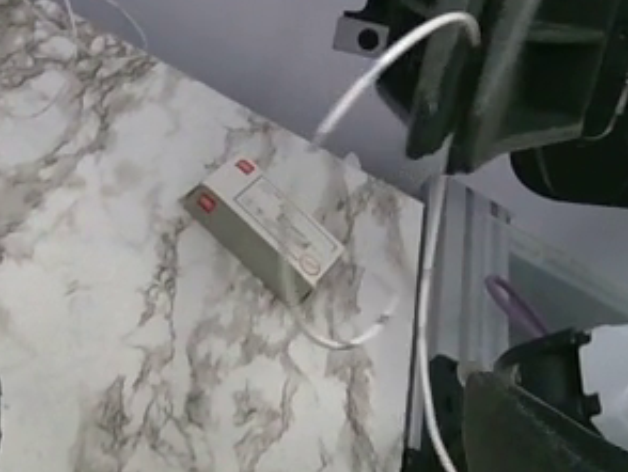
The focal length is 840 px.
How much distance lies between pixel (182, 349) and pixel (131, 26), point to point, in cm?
Just about 31.8 cm.

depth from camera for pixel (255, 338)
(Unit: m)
Roughly 0.584 m.

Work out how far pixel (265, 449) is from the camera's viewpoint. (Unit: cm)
53.6 cm or so.

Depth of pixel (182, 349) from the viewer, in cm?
54.7 cm from the camera.

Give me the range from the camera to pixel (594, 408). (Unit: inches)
Around 18.7 in.

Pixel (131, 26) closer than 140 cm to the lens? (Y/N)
Y

